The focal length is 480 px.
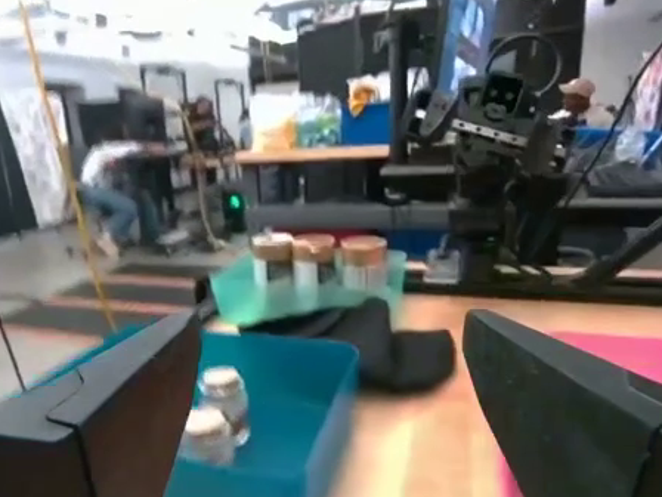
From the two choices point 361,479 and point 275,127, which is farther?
point 275,127

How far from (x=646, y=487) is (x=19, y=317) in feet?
11.883

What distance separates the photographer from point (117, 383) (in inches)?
2.62

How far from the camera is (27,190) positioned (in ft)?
17.233

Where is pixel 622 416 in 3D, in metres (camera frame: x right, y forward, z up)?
(0.039, 0.067, -0.022)

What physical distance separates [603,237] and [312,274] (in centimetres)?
87.4

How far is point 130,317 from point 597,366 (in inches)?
124.85

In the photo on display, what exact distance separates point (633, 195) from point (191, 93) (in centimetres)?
475.8

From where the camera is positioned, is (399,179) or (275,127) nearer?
(399,179)

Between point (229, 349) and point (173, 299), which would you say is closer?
point (229, 349)

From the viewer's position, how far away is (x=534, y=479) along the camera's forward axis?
0.085m

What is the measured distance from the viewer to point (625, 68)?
16.234 ft

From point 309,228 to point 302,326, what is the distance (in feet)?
6.429

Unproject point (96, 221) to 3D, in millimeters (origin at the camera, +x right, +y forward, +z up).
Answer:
(-2252, 4393, 264)

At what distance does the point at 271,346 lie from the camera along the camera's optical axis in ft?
1.515

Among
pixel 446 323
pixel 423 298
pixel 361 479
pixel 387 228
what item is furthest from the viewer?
pixel 387 228

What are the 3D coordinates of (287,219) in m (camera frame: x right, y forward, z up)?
(-0.232, 2.484, 0.149)

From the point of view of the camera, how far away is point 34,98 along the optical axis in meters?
5.131

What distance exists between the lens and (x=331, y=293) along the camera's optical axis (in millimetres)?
615

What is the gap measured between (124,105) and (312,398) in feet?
14.397

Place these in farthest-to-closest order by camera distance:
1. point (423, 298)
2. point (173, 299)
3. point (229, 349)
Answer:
1. point (173, 299)
2. point (423, 298)
3. point (229, 349)

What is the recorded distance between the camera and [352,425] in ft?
1.426

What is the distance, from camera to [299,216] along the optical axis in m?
2.460
